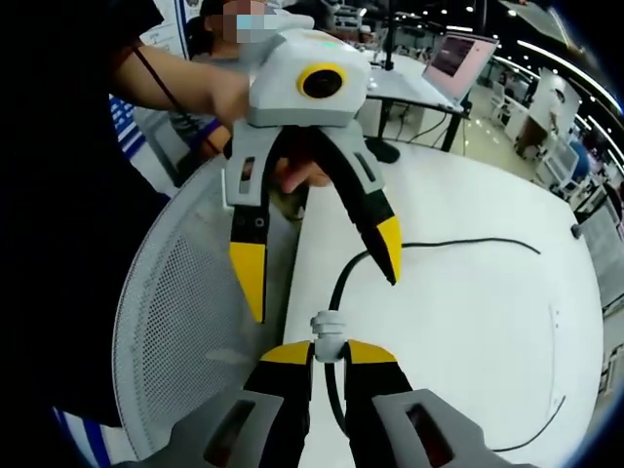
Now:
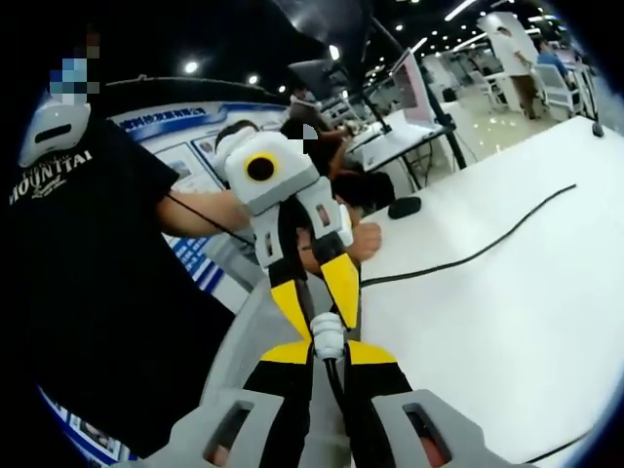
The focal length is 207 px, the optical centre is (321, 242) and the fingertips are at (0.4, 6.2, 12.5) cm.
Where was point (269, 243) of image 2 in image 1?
[248, 170]
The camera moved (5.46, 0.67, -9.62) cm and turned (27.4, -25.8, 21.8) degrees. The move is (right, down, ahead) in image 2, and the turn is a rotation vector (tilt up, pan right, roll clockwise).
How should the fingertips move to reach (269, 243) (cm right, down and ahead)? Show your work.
Same point in image 1: (248, 170)
Lens distortion: small
Without the rotation = (248, 170) rotated by (-27.4, 25.8, -21.8) degrees = (343, 285)
Disparity in x = 343 - 269 = 74 px
Pixels from centre = 343 - 321 = 22 px
Depth = (focal length * move right - pixels from centre * move ahead) / disparity = (207 * 5.46 - 22 * (-9.62)) / 74 = (1130.22 - (-211.64)) / 74 = 1341.86 / 74 = 18.1 cm
Right of the camera = (x - centre x) * depth / focal length = (269 - 321) * 18.1 / 207 = -4.5 cm
Down from the camera = (y - centre y) * depth / focal length = (243 - 242) * 18.1 / 207 = 0.1 cm
From the fingertips = (right, down, depth) - fingertips = (-4.5, 0.1, 18.1) - (0.4, 6.2, 12.5) = (-4.9, -6.1, 5.6) cm
Between the fingers? no
